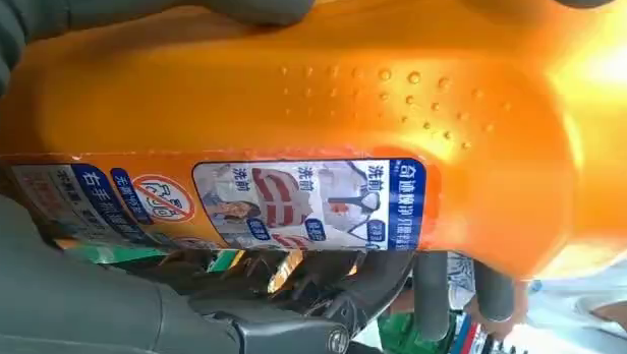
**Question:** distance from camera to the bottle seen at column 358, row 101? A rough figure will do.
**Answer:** roughly 10 cm

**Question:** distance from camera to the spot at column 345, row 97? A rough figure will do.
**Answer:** roughly 10 cm

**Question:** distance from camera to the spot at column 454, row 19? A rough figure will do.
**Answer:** roughly 10 cm

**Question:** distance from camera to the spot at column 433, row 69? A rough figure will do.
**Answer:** roughly 9 cm

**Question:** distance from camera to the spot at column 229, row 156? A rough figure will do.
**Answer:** roughly 11 cm

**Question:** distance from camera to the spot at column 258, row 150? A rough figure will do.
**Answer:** roughly 10 cm

